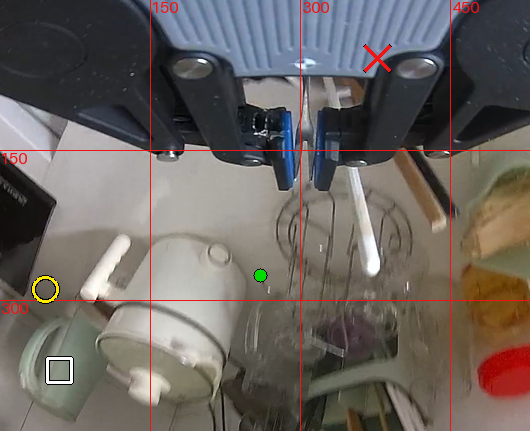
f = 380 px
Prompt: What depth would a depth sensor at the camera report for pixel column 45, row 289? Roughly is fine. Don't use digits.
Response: thirty-one inches

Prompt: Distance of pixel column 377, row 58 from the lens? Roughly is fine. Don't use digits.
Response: two inches

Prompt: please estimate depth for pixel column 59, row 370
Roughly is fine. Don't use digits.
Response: twenty-five inches

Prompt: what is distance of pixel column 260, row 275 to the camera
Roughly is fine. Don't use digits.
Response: twenty-two inches

